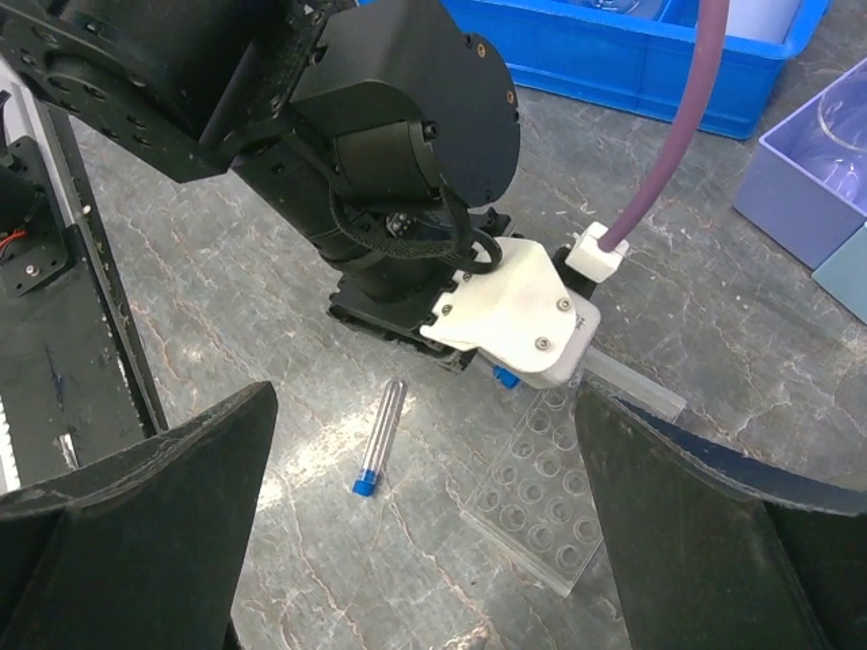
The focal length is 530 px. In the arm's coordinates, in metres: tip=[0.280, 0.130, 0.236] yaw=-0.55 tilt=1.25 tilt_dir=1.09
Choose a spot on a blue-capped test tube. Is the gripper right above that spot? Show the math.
Blue-capped test tube: pixel (396, 389)
Where the gripper would land: (493, 475)
Error right in the image: about -0.071 m
Error up in the image: about 0.066 m
Image right, in the arm's axes = (cos(yaw), sin(yaw)) = (cos(-0.55), sin(-0.55)) = (0.853, -0.523)
Image up, in the arm's axes = (-sin(yaw), cos(yaw)) = (0.523, 0.853)
Move = error right * image right + error up * image up = -0.071 * (0.853, -0.523) + 0.066 * (0.523, 0.853) = (-0.026, 0.093) m
New position = tip + move = (0.280, 0.130) + (-0.026, 0.093) = (0.254, 0.223) m
Length of the move = sqrt((-0.026)^2 + 0.093^2) = 0.097 m
Lined up (within 0.02 m)? 0.097 >= 0.02, so no
